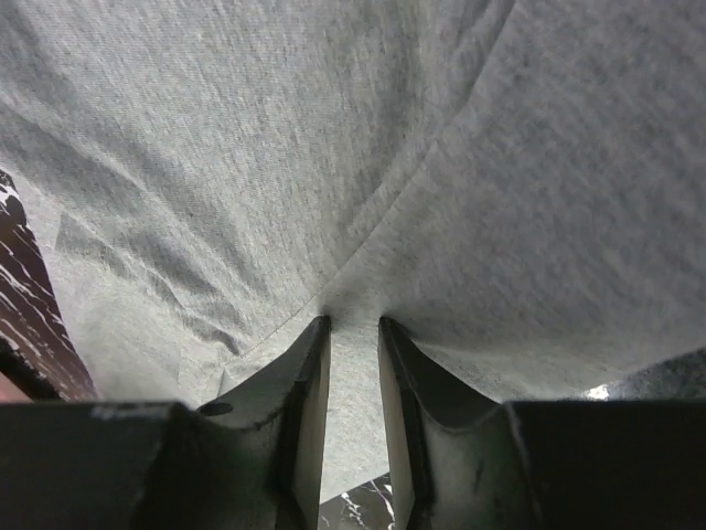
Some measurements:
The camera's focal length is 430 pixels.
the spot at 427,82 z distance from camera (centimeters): 9.4
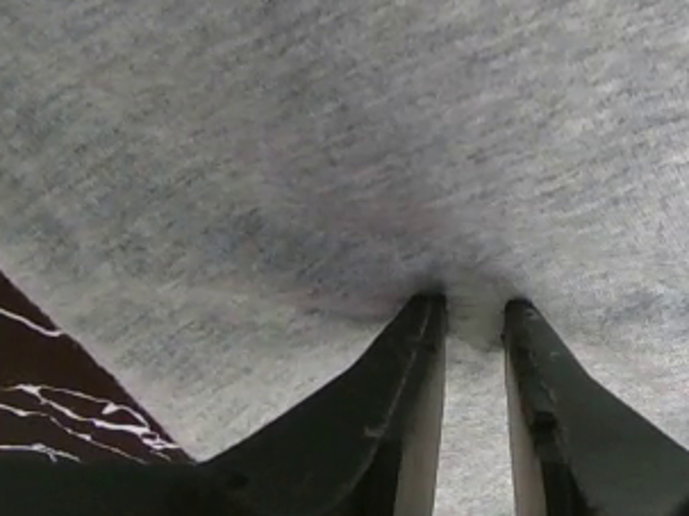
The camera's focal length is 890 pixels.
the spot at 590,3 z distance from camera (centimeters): 9.8
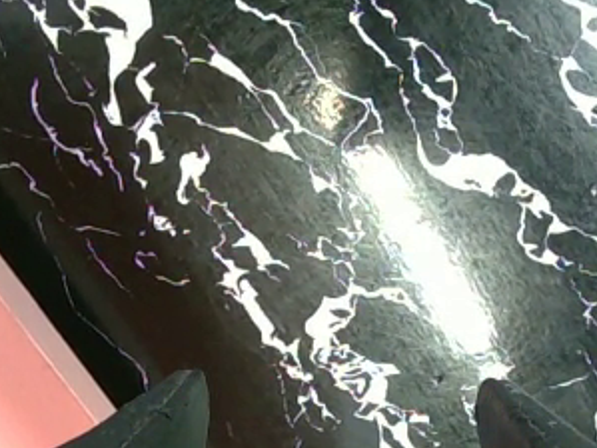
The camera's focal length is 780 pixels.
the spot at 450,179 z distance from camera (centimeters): 28.1
